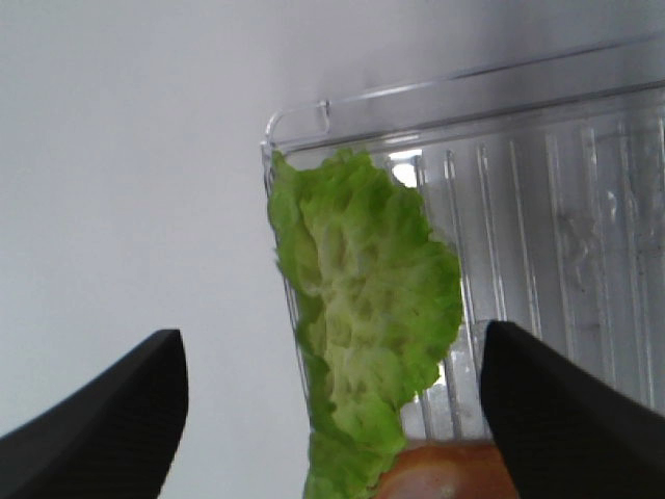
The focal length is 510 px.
### Is it pixel (69, 424) or pixel (325, 365) that's closer to the camera?
That's pixel (69, 424).

### Which is farther out, pixel (389, 364) or pixel (32, 319)?
Pixel (32, 319) lies farther out.

### If you measured straight from pixel (144, 258) to pixel (69, 424) with a ruler, what would you get? Use centimetres. A rough figure will do.
Around 15cm, point to point.

### Give the 3D distance separating pixel (375, 82) and pixel (389, 364). Use centimetres. A rough figure will do.
Just about 10cm.

